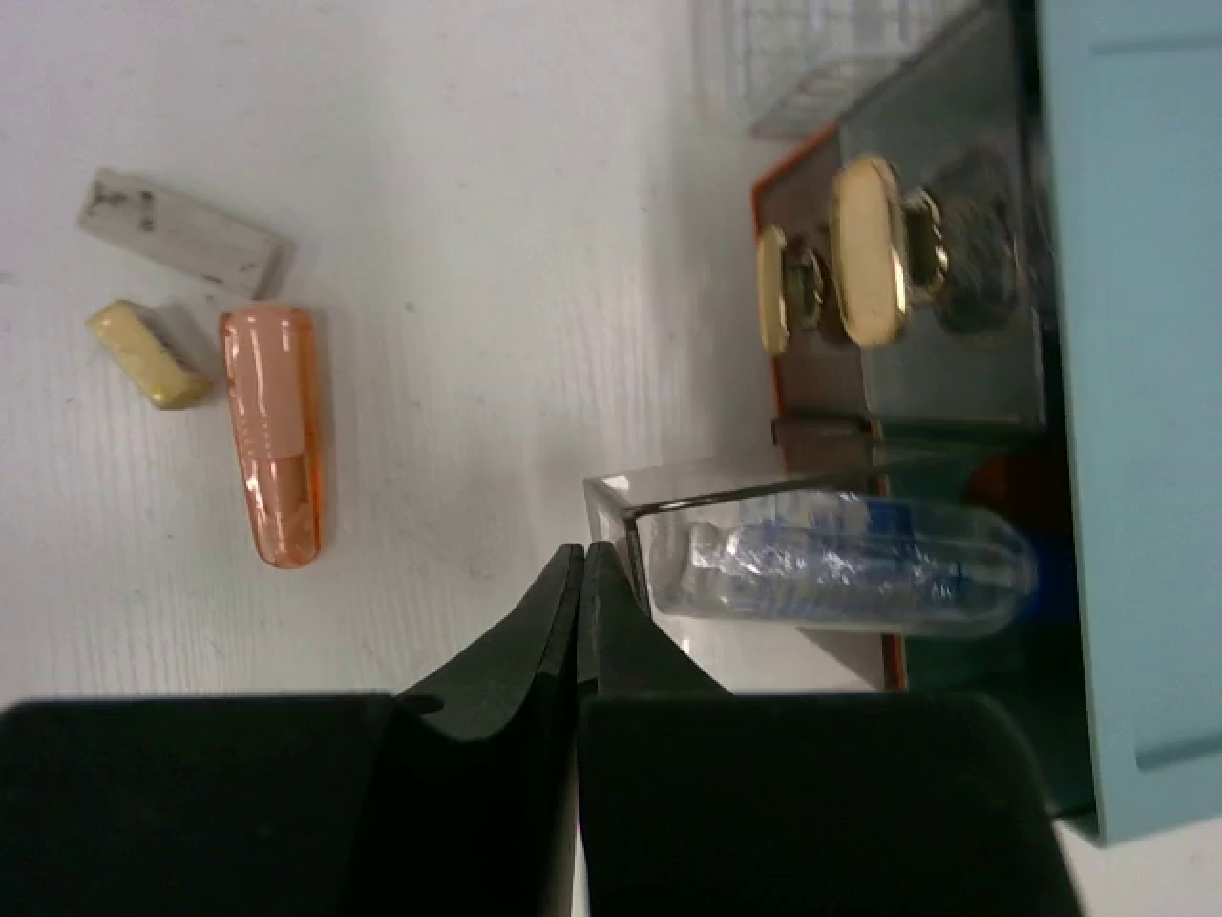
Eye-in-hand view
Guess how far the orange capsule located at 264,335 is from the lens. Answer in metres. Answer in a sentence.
Seen from the camera, the orange capsule located at 264,335 lies at a depth of 0.236 m.
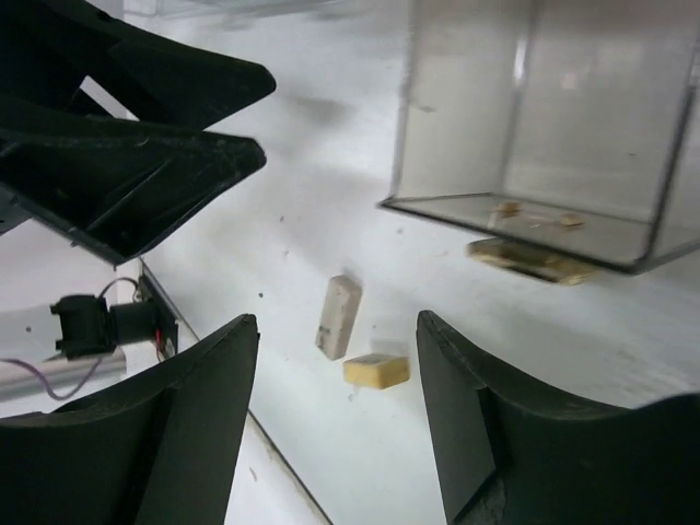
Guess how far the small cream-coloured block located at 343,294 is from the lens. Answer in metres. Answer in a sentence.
Seen from the camera, the small cream-coloured block located at 343,294 lies at a depth of 0.266 m.
